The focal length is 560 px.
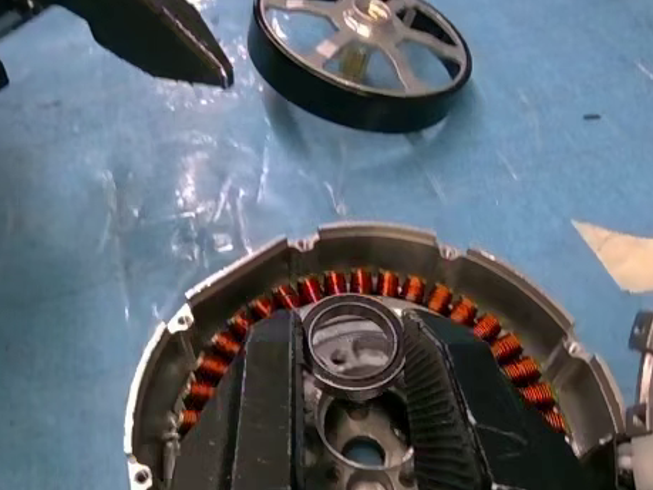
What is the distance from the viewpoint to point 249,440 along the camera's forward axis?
0.210ft

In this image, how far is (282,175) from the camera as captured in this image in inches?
7.99

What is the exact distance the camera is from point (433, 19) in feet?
0.78

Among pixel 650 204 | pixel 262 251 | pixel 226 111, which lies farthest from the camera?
pixel 226 111

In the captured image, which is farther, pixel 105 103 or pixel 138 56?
pixel 105 103

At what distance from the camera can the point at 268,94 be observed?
0.23m

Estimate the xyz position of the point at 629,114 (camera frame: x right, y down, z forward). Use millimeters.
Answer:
(114, -49, 223)

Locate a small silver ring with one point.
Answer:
(354, 319)

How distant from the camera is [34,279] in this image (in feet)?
0.57

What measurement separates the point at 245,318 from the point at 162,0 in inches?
3.11

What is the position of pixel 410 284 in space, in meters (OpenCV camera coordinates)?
(0.020, 0.010, 0.136)

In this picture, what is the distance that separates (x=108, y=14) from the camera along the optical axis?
0.477 ft

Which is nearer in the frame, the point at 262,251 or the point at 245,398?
the point at 245,398

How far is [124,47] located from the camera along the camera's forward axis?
0.15m

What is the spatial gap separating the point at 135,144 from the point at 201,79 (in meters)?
0.09

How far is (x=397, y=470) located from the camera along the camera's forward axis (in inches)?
4.08

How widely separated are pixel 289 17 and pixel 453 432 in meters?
0.18
